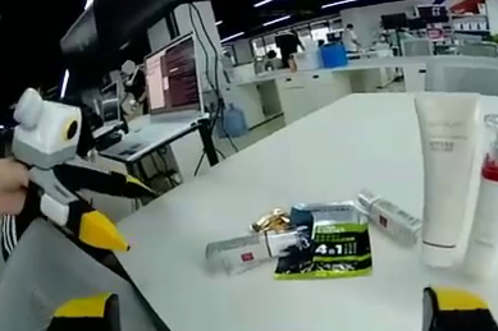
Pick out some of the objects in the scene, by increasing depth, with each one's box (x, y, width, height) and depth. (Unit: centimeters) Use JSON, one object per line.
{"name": "white squeeze tube", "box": [415, 92, 64, 175], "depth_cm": 18.8}
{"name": "small white tube", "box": [357, 189, 64, 58], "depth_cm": 29.1}
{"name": "black green packet", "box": [275, 202, 98, 78], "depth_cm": 32.4}
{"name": "gold metal object", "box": [251, 208, 40, 25], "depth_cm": 41.4}
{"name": "computer monitor", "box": [145, 35, 57, 80], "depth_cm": 74.3}
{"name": "gray mesh chair", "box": [401, 38, 32, 18], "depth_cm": 296.2}
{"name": "blue water jug", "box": [219, 104, 29, 34], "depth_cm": 368.4}
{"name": "computer monitor", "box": [382, 13, 26, 16], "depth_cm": 409.7}

